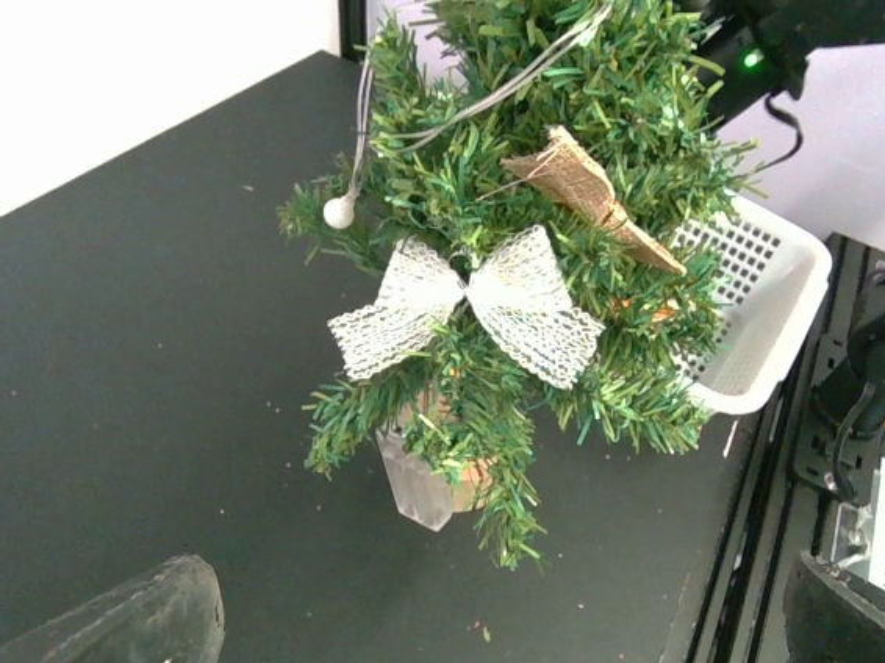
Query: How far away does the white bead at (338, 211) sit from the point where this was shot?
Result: 31.6 centimeters
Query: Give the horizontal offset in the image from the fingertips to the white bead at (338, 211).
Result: 8.9 centimeters to the left
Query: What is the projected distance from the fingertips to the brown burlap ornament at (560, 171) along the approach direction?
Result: 14.6 centimeters
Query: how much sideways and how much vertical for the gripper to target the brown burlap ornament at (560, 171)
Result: 1.7 centimeters to the right, then 4.5 centimeters up
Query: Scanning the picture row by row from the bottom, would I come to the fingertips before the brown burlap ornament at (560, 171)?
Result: yes
